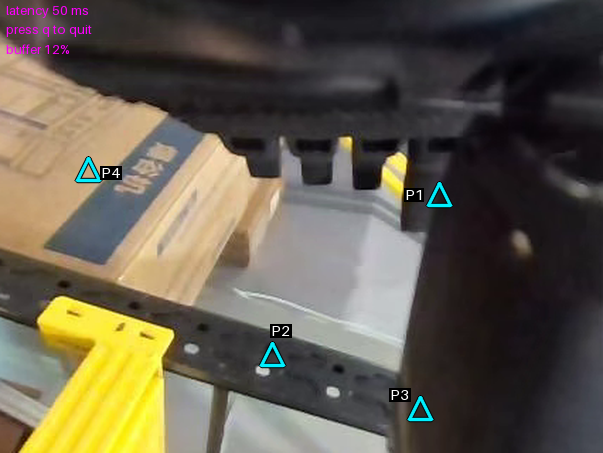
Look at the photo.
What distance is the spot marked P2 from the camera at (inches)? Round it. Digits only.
14
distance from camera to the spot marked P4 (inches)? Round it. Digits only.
24
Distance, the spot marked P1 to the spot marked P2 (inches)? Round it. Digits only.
12
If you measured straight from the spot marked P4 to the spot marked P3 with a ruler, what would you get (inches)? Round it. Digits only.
25
